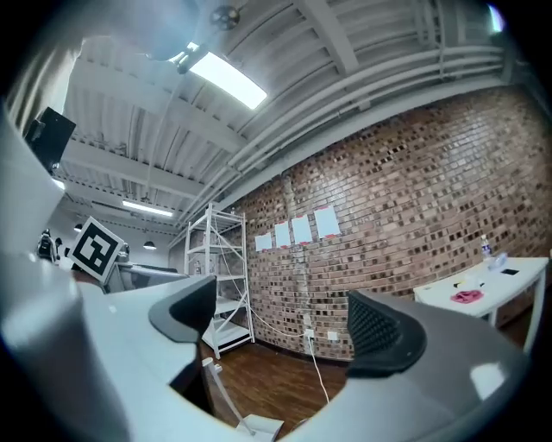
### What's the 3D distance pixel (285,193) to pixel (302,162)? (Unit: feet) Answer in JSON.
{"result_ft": 1.5}

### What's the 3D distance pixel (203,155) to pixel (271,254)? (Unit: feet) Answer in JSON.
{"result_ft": 6.6}

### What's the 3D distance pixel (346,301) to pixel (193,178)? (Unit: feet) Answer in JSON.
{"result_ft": 10.8}

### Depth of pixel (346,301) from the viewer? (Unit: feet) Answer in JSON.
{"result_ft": 3.1}

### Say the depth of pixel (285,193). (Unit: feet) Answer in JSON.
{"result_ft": 5.5}

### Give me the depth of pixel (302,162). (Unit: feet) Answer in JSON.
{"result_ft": 5.3}

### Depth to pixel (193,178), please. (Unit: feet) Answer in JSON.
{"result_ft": 8.3}

